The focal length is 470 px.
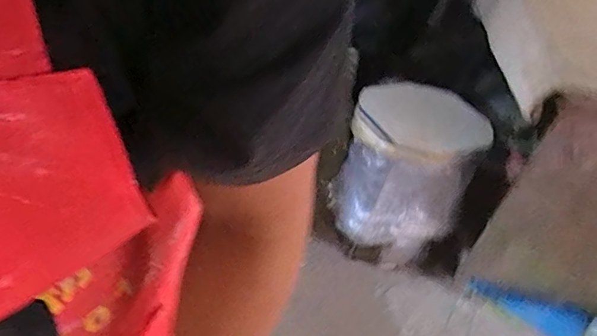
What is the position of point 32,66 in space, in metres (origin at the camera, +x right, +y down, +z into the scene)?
(-0.088, -0.034, 0.156)

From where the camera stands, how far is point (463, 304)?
5.390ft

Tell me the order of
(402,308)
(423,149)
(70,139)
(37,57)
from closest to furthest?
1. (37,57)
2. (70,139)
3. (423,149)
4. (402,308)

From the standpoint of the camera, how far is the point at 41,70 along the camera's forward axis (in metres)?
0.158

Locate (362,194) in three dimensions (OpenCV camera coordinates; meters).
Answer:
(0.217, 0.089, 1.586)

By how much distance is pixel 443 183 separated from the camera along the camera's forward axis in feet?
4.742

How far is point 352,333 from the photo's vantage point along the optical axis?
4.890ft

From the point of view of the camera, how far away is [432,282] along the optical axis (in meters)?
1.663

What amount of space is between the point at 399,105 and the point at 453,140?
19.4 cm

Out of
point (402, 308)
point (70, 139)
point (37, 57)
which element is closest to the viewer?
point (37, 57)

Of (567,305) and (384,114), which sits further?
(567,305)

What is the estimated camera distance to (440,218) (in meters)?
1.525

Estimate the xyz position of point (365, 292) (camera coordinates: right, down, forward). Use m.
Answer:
(0.226, 0.423, 1.594)

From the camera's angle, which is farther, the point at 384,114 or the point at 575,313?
the point at 575,313

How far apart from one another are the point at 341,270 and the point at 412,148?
50.2 cm

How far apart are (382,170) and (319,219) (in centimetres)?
33.8

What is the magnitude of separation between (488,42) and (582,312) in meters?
0.988

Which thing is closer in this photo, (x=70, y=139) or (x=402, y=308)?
(x=70, y=139)

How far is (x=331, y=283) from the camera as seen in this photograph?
1.585 metres

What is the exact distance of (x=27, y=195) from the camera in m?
0.187

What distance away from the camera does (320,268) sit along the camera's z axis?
1.601 m

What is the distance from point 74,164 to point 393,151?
4.311ft

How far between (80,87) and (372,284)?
5.110 feet
